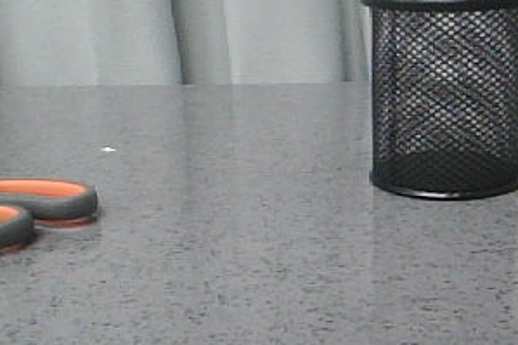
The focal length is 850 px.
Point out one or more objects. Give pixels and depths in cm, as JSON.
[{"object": "black mesh pen holder", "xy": [451, 92], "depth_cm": 40.4}]
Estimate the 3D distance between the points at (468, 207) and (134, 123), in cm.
39.0
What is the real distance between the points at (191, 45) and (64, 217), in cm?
39.4
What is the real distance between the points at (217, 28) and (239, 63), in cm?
4.9
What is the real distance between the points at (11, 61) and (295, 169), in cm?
26.4
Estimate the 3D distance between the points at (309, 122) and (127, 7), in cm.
17.0
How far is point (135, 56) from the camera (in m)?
0.69
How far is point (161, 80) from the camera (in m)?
0.70
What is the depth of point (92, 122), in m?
0.75
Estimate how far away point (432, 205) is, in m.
0.42
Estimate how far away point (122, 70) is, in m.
0.70
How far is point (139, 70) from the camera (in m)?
0.70
